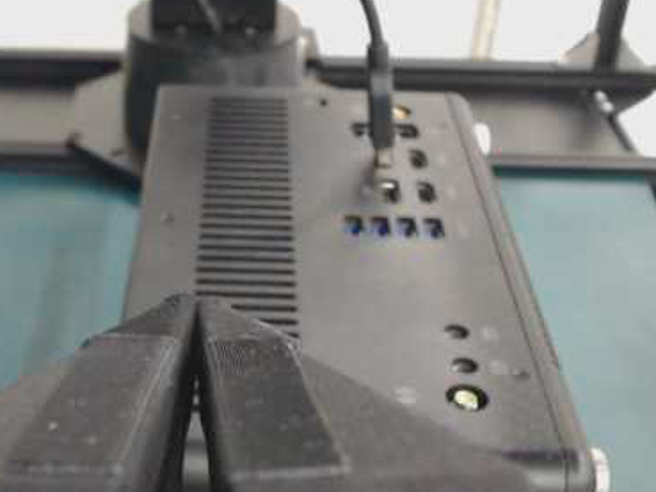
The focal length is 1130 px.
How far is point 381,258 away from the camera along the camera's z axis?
352 millimetres

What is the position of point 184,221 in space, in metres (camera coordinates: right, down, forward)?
(-0.046, -0.008, 0.363)

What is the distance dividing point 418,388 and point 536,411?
1.18 inches

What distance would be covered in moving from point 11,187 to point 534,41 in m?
0.683

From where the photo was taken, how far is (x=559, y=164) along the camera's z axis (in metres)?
0.848

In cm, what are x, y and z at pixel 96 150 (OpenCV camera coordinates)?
(-16.1, -6.7, 78.3)

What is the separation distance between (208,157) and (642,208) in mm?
491

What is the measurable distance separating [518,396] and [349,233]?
9.3 centimetres

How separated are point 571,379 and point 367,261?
323 mm

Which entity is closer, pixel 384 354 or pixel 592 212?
pixel 384 354

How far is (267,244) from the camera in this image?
0.354 m

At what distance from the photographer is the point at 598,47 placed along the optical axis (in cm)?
100.6

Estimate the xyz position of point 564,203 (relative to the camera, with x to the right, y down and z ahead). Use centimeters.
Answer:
(16.5, -3.0, 81.2)

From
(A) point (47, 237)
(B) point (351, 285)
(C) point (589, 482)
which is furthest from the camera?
(A) point (47, 237)

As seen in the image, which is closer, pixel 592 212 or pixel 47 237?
pixel 47 237

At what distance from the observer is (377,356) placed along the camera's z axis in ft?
1.016

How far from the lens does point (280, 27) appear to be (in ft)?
2.635

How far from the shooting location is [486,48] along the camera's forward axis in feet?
4.156

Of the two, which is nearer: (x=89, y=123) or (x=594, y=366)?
(x=594, y=366)

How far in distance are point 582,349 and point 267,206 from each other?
342mm

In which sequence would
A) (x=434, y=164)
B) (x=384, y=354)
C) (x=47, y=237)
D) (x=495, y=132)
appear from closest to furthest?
1. (x=384, y=354)
2. (x=434, y=164)
3. (x=47, y=237)
4. (x=495, y=132)

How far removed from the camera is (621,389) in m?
0.635

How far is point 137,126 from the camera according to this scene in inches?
31.35
